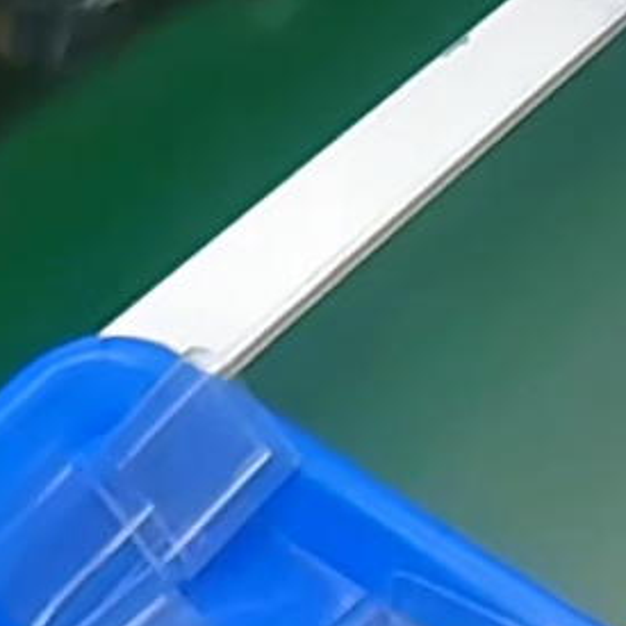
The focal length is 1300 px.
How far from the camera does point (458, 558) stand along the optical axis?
33.7cm

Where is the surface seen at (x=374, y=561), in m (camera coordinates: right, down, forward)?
(0.016, 0.065, 0.347)

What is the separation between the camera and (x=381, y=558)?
13.64 inches

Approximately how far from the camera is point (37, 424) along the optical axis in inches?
14.60

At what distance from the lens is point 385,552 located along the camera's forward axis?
0.35m

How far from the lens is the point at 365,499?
1.142 feet

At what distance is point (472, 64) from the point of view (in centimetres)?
47.4

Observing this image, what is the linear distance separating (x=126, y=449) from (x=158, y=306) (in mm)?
73

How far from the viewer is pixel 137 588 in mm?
349

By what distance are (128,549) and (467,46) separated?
23.0 centimetres

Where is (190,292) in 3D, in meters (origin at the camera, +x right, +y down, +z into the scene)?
(-0.040, -0.007, 0.427)

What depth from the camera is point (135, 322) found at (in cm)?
42.0

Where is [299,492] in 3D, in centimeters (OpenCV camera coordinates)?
(-0.3, 4.8, 35.3)

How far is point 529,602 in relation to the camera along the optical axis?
1.083ft
